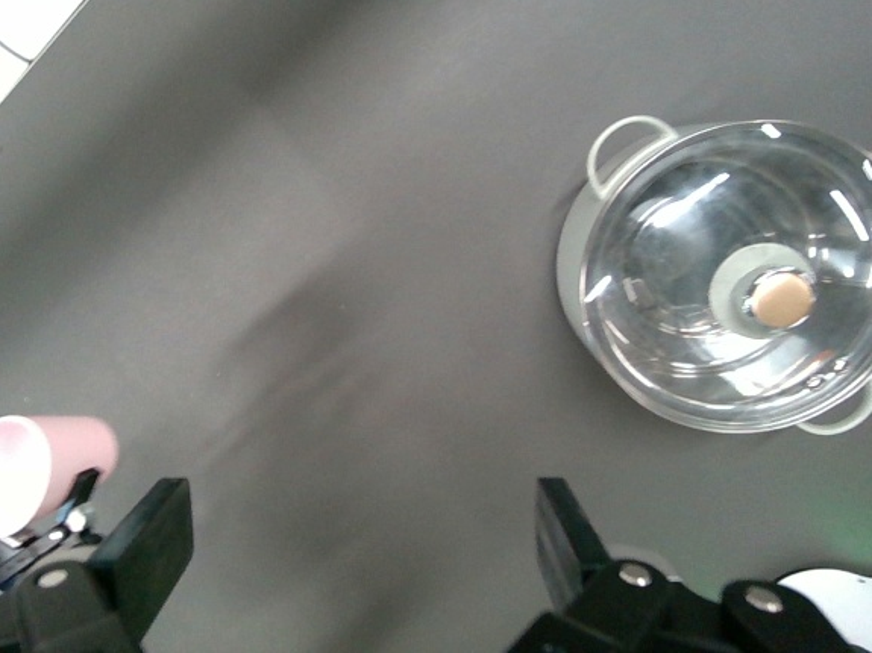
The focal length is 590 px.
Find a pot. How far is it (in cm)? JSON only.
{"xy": [748, 274], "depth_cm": 39.1}
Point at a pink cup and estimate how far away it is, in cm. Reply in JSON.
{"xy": [17, 470], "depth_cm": 38.1}
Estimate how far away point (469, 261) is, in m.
0.591
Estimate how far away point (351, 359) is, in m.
0.627
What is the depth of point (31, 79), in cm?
61.7
